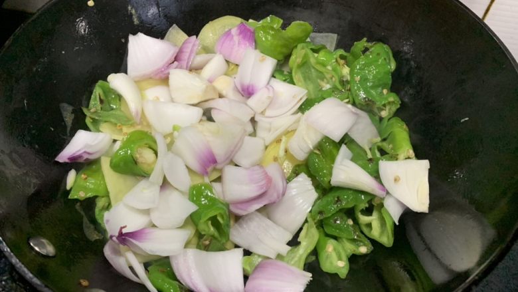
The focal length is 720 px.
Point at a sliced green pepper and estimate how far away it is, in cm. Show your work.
Pixel: (135, 154)
Endpoints: (118, 172), (153, 137)
Size in the image = √((153 - 118)² + (172 - 137)²) = 49 px
True size ≈ 2.9 cm
Distance from the camera = focal length × true size / size in the image = 720 × 2.9 / 49 = 42.6 cm
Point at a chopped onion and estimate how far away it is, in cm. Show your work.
Pixel: (155, 241)
Endpoints: (115, 239), (186, 241)
Size in the image = √((186 - 115)² + (241 - 239)²) = 71 px
True size ≈ 4.0 cm
Distance from the camera = focal length × true size / size in the image = 720 × 4.0 / 71 = 40.6 cm
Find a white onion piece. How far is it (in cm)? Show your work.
Pixel: (293, 204)
Endpoints: (280, 226), (309, 178)
Size in the image = √((309 - 280)² + (226 - 178)²) = 56 px
True size ≈ 3.4 cm
Distance from the camera = focal length × true size / size in the image = 720 × 3.4 / 56 = 43.7 cm
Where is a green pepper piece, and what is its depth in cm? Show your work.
Pixel: (338, 201)
Endpoints: (311, 211), (370, 193)
Size in the image = √((370 - 311)² + (211 - 193)²) = 62 px
True size ≈ 3.6 cm
Distance from the camera = focal length × true size / size in the image = 720 × 3.6 / 62 = 41.8 cm
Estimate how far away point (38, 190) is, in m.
0.420
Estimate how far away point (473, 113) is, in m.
0.435
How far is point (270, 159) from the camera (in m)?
0.448
